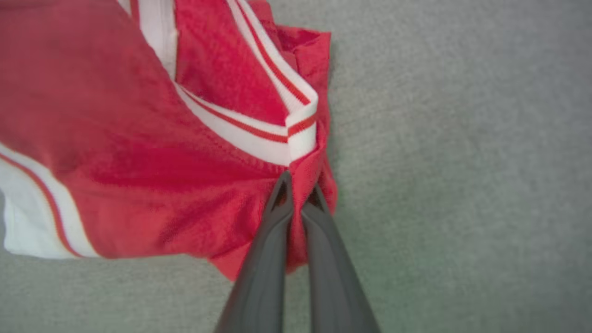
Find the distance between the spot at (200, 318) and the camera. Roughly is fine. Spell it out. Answer: Twelve centimetres.
What's the camera depth reading for the spot at (429, 87)? Roughly is fine. Spell it out. Answer: Eleven centimetres.
distance camera the spot at (355, 145)
Roughly is fine. Spell it out. Answer: Twelve centimetres.
How far off is the spot at (172, 34) from the spot at (355, 145)? Roughly is fine. Spell it out. Answer: Thirteen centimetres.
What depth does the camera see the spot at (202, 316) at? Roughly is fine. Spell it out. Answer: Twelve centimetres.
Give me the range from the camera to the spot at (172, 34). Roughly is fine. Spell it out. Answer: Fourteen centimetres.
How far is the spot at (235, 91) from me, looking through this camera? Roughly is fine. Spell it out. Answer: Thirteen centimetres.
What's the distance from my viewpoint to the spot at (359, 104)? Roughly is fine. Spell it out. Answer: Twelve centimetres.
